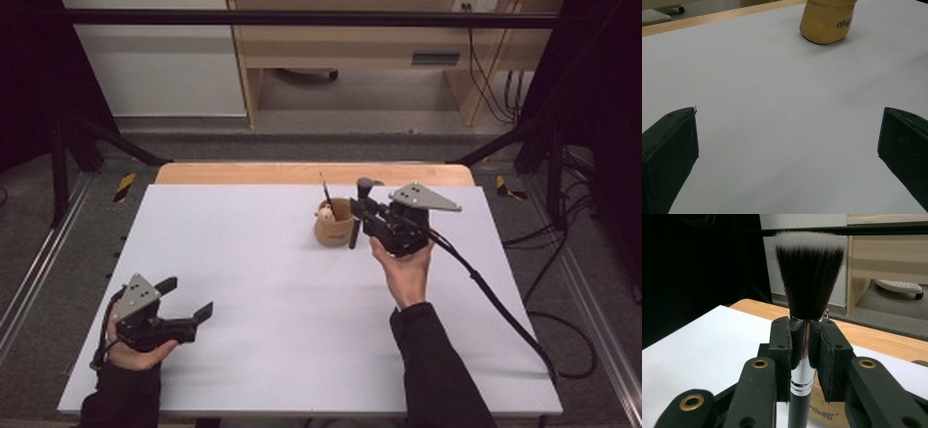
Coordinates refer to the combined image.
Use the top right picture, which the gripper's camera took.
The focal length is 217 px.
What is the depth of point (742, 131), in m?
0.21
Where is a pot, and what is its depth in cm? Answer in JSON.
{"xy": [828, 15], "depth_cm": 31.9}
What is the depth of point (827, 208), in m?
0.16
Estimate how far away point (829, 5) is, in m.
0.31
